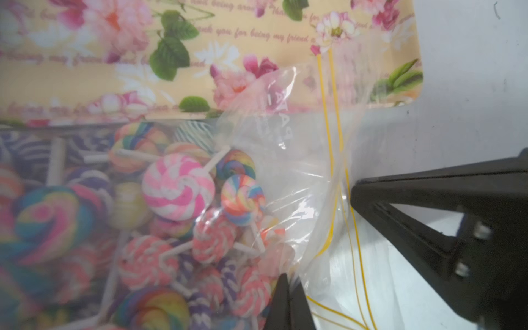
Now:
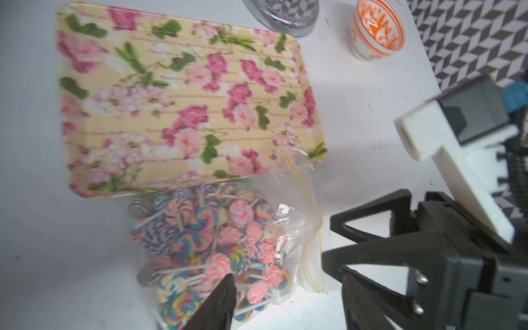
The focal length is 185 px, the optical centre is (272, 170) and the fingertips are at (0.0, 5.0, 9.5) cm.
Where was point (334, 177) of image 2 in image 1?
[420, 138]
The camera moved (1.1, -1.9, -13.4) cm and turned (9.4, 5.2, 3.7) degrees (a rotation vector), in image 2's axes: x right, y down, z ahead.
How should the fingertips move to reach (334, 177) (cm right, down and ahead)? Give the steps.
Match in image 1: (420, 138)
Lens distortion: small
With the camera's turn undone = (420, 138) rotated by (-9.4, -5.2, -3.7) degrees = (391, 162)
Parallax in x = 391 − 334 = 57 px
Pixels from centre = 391 − 272 = 119 px
Depth = (focal length × move right − pixels from centre × move ahead) ÷ parallax = (185 × 1.1 − 119 × (-13.4)) ÷ 57 = (203.5 − (-1594.6)) ÷ 57 = 1798.1 ÷ 57 = 31.5 cm
Right of the camera ≈ 10.4 cm
Down from the camera ≈ 1.1 cm
From the fingertips = (right, down, depth) − fingertips = (10.4, 1.1, 31.5) − (0.0, 5.0, 9.5) = (10.4, -3.9, 22.0) cm
Would closing now pinch that exact spot? no
